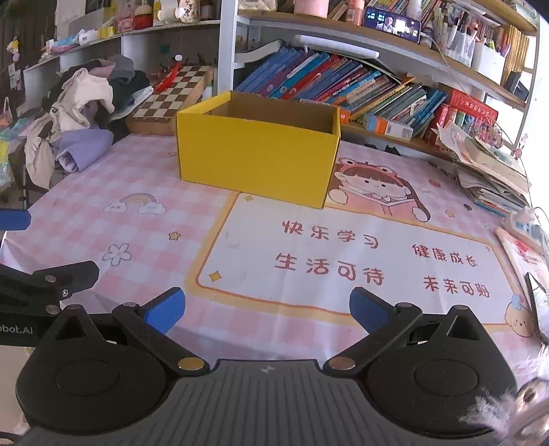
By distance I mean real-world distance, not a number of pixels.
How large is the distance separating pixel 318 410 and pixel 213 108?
0.490 meters

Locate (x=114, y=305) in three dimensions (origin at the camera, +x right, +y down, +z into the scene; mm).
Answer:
(-158, 81, 228)

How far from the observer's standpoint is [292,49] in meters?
0.599

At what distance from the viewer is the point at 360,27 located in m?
0.468

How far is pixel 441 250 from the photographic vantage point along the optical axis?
334mm

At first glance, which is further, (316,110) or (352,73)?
(352,73)

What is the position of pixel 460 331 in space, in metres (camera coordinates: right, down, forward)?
(0.067, 0.035, 0.063)

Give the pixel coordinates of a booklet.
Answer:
[525,261]

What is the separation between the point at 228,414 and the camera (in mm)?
37

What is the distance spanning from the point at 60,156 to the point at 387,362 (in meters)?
0.628

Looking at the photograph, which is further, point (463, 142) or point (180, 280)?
point (463, 142)

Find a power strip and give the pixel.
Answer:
(525, 226)

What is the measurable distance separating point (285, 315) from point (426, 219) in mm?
328

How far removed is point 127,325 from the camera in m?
0.067

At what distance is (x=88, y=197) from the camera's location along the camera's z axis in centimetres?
35.8

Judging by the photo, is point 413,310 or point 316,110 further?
point 316,110

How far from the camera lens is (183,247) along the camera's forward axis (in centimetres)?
29.8

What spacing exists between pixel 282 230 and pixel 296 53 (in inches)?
22.45

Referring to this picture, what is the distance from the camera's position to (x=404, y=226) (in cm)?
37.1
